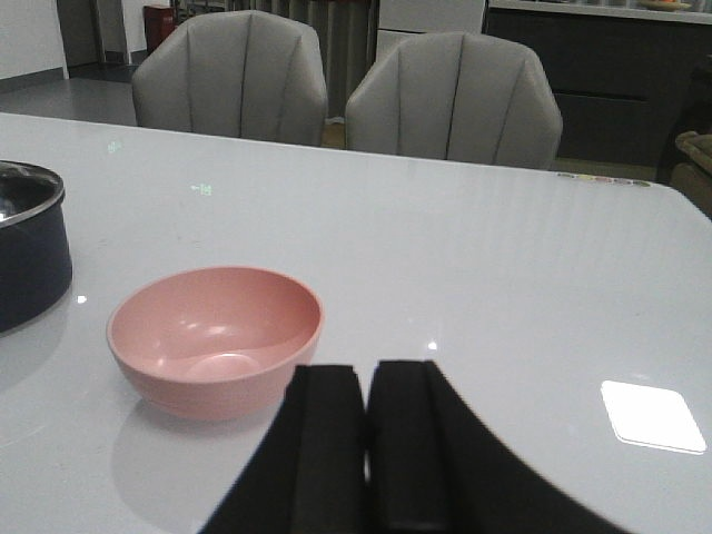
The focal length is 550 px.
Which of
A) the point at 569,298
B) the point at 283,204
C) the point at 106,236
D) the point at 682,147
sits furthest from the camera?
the point at 682,147

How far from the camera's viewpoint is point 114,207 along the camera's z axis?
2.115 feet

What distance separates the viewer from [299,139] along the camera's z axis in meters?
1.31

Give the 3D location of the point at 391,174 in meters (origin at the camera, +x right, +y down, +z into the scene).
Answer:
(0.057, -0.120, 0.820)

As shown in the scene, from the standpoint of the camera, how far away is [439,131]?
130.8 centimetres

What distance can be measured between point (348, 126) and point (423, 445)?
1192mm

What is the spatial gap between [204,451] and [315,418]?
0.866 ft

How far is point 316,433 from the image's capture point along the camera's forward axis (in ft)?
0.30

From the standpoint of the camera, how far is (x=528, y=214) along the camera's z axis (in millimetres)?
707

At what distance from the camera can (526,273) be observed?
22.12 inches

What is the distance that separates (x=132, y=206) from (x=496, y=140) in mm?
871

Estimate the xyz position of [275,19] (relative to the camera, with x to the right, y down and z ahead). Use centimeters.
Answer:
(-19.3, -58.4, 137.1)

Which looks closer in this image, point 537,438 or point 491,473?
point 491,473

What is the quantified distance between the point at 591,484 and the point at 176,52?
1.32 meters

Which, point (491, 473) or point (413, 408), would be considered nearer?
point (491, 473)

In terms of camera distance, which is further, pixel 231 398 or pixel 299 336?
pixel 299 336

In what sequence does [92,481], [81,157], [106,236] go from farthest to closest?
[81,157] → [106,236] → [92,481]

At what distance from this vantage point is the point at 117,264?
52.4 centimetres

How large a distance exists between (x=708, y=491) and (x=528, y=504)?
33.4 centimetres

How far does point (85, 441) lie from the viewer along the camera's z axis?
0.33 metres

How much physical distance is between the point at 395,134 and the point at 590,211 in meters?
0.65

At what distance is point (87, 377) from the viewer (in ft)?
1.25

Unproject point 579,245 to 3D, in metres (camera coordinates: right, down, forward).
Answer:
(0.258, -0.010, 0.629)
